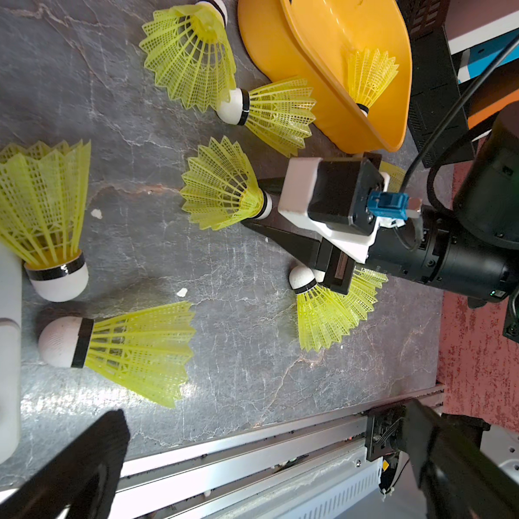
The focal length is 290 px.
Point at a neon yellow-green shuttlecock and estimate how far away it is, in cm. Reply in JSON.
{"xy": [185, 46], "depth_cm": 22.2}
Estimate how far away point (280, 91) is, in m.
0.24
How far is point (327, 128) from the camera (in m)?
0.33
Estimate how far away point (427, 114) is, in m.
0.51
